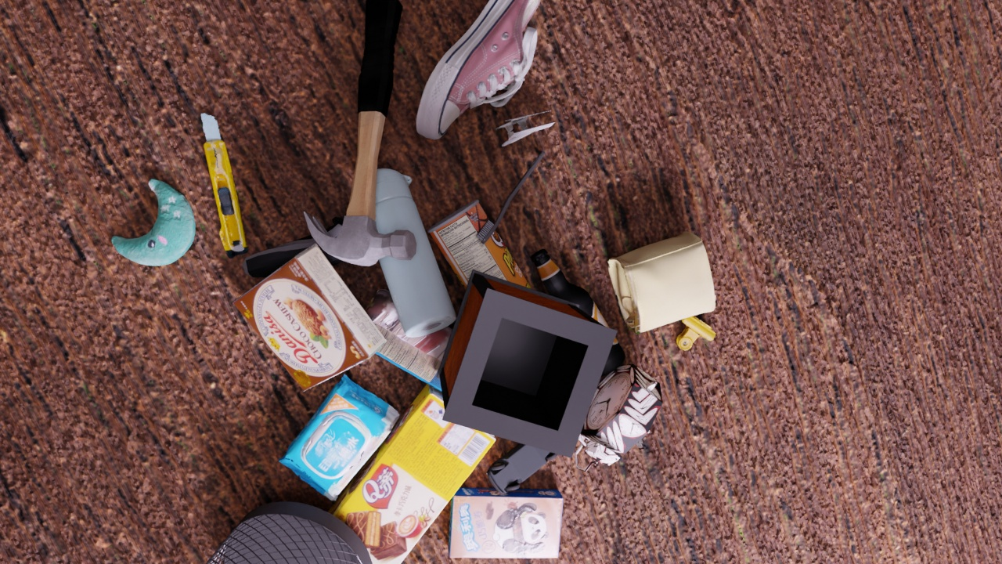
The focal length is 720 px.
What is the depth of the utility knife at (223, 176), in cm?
88.9
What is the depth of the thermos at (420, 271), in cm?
87.2
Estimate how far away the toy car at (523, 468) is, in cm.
97.0
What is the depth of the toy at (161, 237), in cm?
87.6
